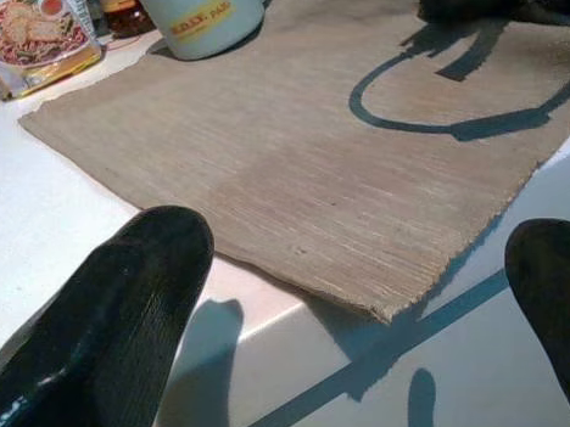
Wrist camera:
Q: Say how much deeper pixel 150,57 sits than the placemat located at 289,174.
A: About 0.199 m.
Q: Say how much deeper pixel 42,133 sits than pixel 458,267.
A: About 0.165 m.
Q: Say how much deeper pixel 256,213 sits than pixel 363,260.
A: About 0.036 m.
Q: Tell me how far into the scene pixel 211,251 sits, measured from the camera.
A: About 0.104 m.
